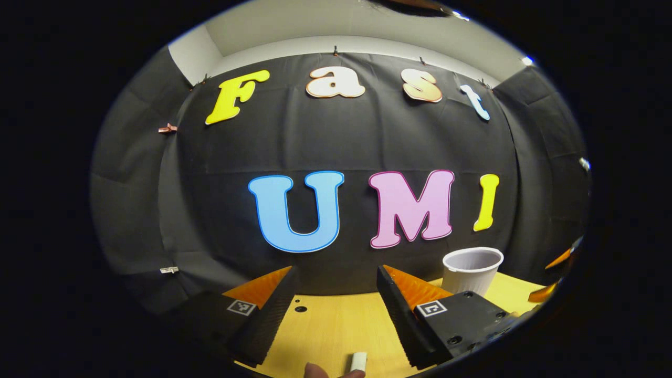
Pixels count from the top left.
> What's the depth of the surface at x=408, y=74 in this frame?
18.9 inches
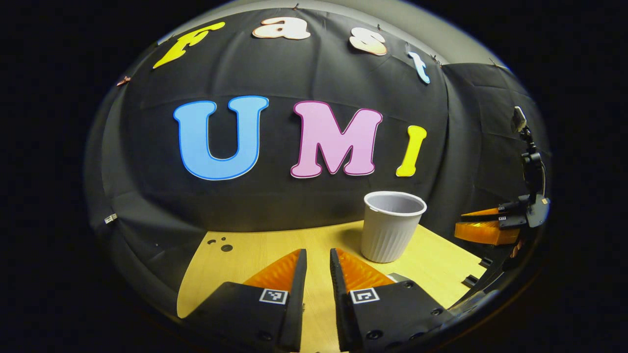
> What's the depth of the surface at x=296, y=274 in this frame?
3.8 inches
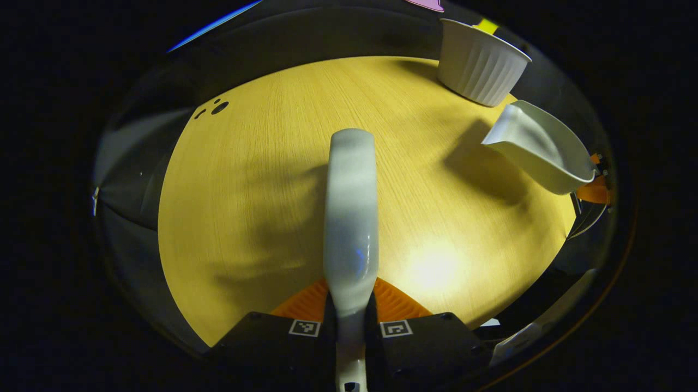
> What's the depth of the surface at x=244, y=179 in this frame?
7.8 inches
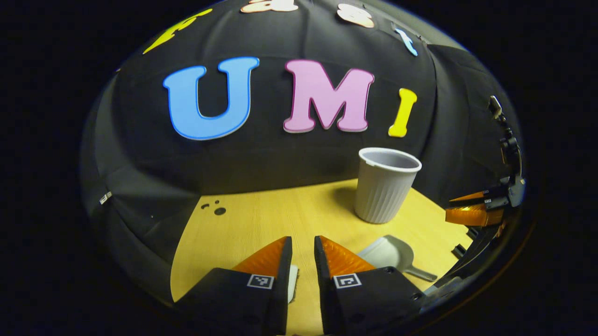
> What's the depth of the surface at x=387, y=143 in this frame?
24.3 inches
